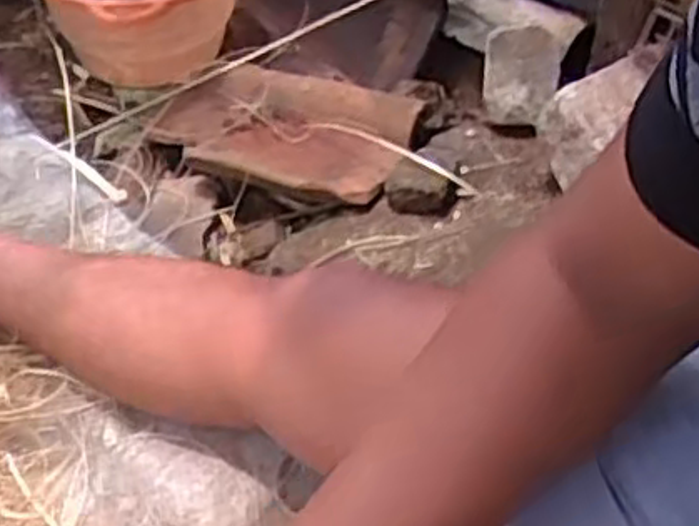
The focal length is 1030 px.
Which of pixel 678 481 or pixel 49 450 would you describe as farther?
pixel 49 450

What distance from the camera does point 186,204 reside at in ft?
3.391

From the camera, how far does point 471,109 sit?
3.715 feet

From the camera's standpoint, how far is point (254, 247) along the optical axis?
0.989 metres

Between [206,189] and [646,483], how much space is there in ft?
2.052

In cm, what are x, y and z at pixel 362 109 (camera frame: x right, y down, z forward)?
(1.3, -16.2, 108.2)

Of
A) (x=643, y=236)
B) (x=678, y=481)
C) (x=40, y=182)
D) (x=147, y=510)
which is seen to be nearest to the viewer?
(x=643, y=236)

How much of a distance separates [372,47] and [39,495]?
64.3cm

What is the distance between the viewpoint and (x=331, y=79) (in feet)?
3.736

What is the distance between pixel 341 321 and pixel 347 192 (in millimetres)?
344

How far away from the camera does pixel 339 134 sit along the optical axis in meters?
1.059

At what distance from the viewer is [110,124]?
1120 mm

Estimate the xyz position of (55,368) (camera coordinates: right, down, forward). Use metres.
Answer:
(-0.244, 0.088, 0.839)

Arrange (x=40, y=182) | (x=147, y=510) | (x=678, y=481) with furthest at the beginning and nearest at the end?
(x=40, y=182) > (x=147, y=510) > (x=678, y=481)

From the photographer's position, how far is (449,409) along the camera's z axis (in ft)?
1.582

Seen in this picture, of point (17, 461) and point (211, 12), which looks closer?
point (17, 461)

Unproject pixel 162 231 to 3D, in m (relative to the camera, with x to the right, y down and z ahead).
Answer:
(-0.186, -0.032, 1.008)

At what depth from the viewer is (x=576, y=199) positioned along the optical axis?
18.95 inches

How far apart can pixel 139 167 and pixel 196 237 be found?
122 mm

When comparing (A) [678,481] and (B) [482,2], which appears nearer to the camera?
(A) [678,481]

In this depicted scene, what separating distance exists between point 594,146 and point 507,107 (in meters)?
0.160

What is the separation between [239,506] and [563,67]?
0.574 metres

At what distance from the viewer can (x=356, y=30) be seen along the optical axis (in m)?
1.168
